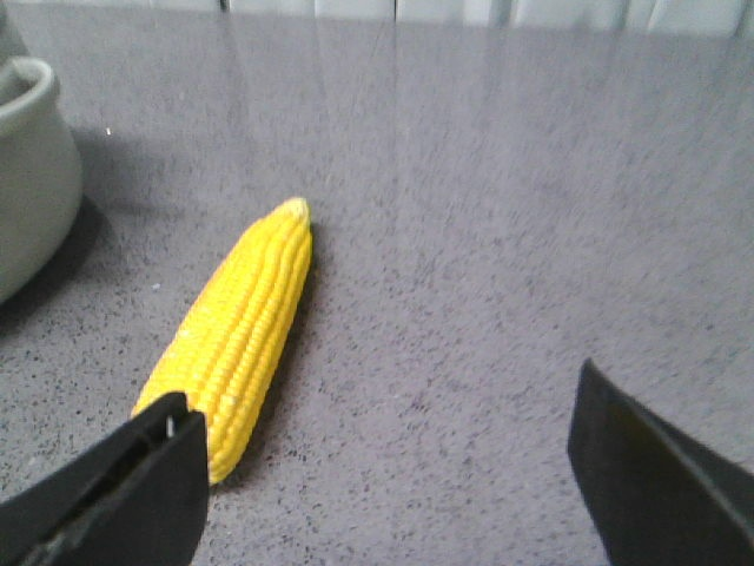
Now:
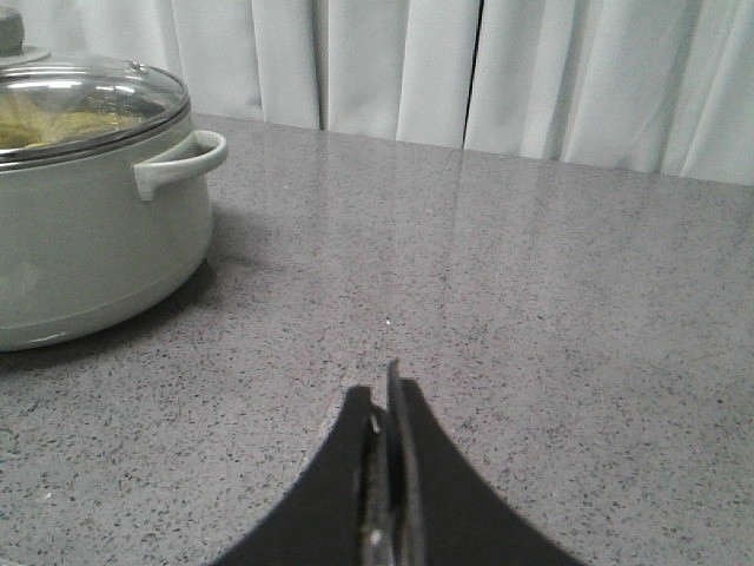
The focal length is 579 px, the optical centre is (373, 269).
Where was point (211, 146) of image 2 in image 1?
[34, 80]
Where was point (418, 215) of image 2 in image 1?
[346, 117]
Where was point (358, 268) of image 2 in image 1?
[276, 201]
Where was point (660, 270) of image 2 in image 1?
[632, 158]
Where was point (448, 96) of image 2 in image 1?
out of view
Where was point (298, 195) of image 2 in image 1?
[198, 106]
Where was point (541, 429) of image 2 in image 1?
[505, 397]
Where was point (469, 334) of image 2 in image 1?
[414, 276]
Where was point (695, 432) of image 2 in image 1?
[685, 373]
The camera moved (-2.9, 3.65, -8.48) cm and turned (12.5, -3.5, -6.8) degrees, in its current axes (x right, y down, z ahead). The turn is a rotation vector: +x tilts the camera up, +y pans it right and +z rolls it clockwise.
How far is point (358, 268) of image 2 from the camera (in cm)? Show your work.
Same point in image 1: (276, 201)
Lens distortion: small
Without the rotation = (276, 201) rotated by (-12.5, 3.5, 6.8) degrees = (314, 319)
Parallax in y = 319 - 268 = 51 px
Pixels from centre = 319 - 269 = 50 px
Depth = (focal length · move down - pixels from centre · move ahead) / parallax = (579 · 3.65 - 50 · (-8.48)) / 51 = (2113.35 - (-424)) / 51 = 2537.35 / 51 = 49.8 cm
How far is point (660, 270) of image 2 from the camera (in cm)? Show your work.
Same point in image 1: (632, 158)
Lens distortion: small
Without the rotation = (632, 158) rotated by (-12.5, 3.5, 6.8) degrees = (676, 318)
Parallax in y = 318 - 270 = 48 px
Pixels from centre = 318 - 269 = 49 px
Depth = (focal length · move down - pixels from centre · move ahead) / parallax = (579 · 3.65 - 49 · (-8.48)) / 48 = (2113.35 - (-415.52)) / 48 = 2528.87 / 48 = 52.7 cm
